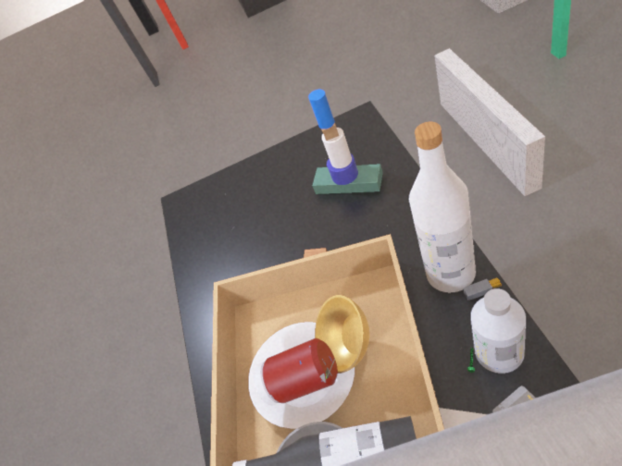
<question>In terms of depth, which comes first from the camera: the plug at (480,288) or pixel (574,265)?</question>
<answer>The plug at (480,288) is in front.</answer>
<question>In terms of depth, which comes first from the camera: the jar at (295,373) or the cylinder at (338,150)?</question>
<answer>The jar is in front.</answer>
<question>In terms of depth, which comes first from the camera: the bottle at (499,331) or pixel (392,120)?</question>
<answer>The bottle at (499,331) is in front.</answer>
